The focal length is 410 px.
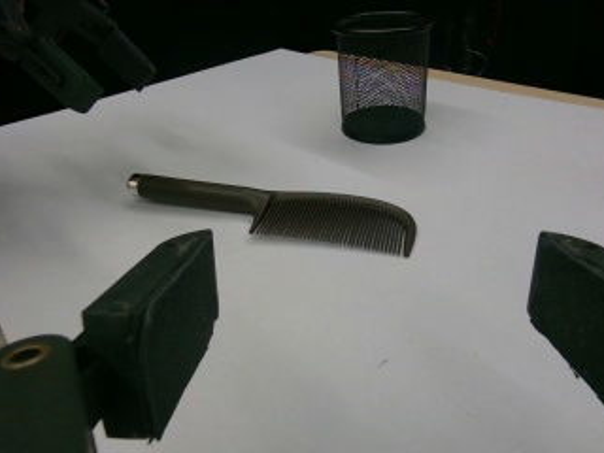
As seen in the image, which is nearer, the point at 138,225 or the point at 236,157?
the point at 138,225

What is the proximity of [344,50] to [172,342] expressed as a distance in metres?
0.33

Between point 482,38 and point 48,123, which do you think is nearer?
point 48,123

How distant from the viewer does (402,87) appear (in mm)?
346

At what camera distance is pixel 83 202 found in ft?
1.12

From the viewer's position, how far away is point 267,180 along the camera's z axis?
1.122ft

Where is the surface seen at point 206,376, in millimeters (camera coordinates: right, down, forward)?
(-44, 70, 196)

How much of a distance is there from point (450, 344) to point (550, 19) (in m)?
1.96

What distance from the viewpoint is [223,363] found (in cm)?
20.1

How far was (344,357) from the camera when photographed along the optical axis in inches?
7.67

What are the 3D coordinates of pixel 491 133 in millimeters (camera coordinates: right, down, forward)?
(178, -88, 370)

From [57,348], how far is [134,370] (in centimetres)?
1.2

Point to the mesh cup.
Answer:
(384,76)

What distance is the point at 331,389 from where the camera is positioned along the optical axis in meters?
0.18

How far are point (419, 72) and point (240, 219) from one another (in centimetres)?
20.0

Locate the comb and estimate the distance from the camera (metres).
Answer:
(287,206), 0.290 metres

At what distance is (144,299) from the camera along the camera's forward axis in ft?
0.23

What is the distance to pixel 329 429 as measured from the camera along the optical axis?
16.8 centimetres

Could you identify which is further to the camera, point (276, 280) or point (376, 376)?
point (276, 280)
